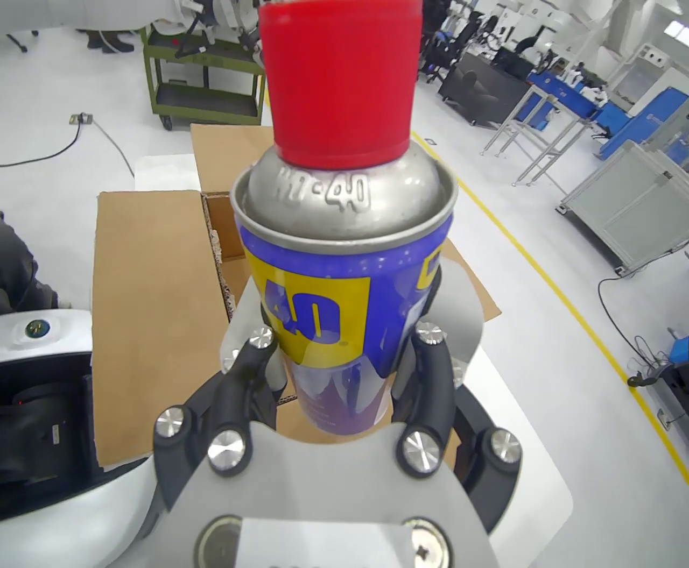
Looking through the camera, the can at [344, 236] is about 0.06 metres away.
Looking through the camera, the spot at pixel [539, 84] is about 2.38 metres away.
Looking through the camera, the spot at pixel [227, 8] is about 0.38 metres away.
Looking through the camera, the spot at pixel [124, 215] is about 0.30 metres away.
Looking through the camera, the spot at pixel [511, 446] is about 0.07 metres away.
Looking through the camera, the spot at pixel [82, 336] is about 0.58 metres away.
